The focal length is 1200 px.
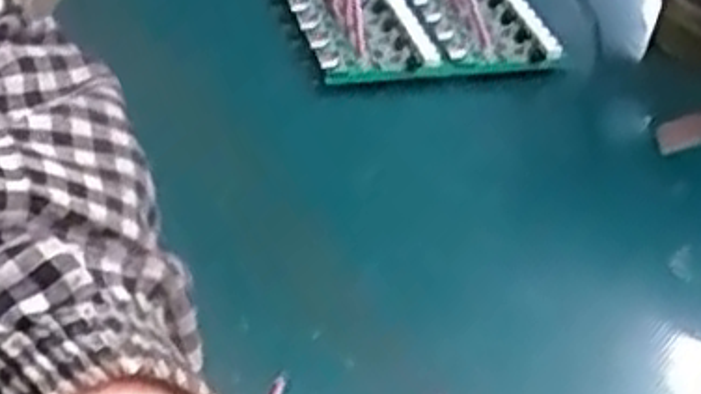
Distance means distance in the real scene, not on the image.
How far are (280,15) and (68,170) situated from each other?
0.27m

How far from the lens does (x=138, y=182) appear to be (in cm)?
35.5

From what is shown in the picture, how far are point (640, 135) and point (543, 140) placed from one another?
45 millimetres

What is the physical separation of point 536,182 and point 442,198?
0.144 ft

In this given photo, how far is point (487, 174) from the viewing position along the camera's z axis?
1.800 feet

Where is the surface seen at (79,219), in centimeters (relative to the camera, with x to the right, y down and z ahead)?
(-7.5, 0.6, 32.9)

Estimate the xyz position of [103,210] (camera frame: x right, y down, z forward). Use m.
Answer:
(-0.069, 0.004, 0.337)

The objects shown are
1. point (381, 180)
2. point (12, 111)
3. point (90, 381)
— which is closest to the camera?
point (90, 381)

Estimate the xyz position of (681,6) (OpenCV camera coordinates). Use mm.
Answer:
(161, -92, 585)

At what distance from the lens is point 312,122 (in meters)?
0.56

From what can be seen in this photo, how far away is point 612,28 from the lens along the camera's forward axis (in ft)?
2.06

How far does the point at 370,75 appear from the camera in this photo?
544mm

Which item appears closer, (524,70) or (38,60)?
(38,60)

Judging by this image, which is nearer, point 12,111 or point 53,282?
point 53,282

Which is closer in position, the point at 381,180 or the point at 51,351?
the point at 51,351

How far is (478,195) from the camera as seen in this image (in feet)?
1.79

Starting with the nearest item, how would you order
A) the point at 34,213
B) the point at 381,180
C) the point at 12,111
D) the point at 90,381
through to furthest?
the point at 90,381 < the point at 34,213 < the point at 12,111 < the point at 381,180

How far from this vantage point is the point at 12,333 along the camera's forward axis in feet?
0.94

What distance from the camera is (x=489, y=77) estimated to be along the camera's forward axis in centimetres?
56.4

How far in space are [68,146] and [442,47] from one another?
254mm

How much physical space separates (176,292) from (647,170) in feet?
0.99

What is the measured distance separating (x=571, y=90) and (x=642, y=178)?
57 mm

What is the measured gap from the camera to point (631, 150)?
56.6cm
